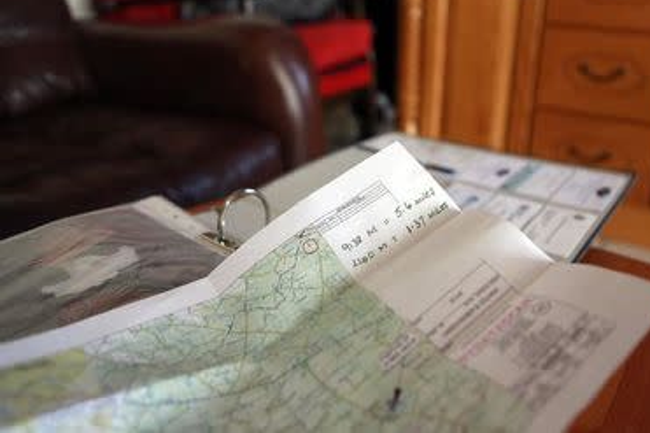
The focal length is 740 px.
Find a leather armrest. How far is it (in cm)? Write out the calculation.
Pixel: (212, 74)
Edge pixels: (81, 41), (319, 100)
Span in pixels = sqrt((319 - 81)^2 + (100 - 41)^2) = 245 px
Actual span ≈ 56.7 cm
Depth = focal length * actual span / span in pixels = 740 * 56.7 / 245 = 171.3 cm
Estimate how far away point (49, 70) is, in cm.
178.4
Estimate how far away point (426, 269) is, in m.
0.902
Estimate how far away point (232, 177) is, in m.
1.511
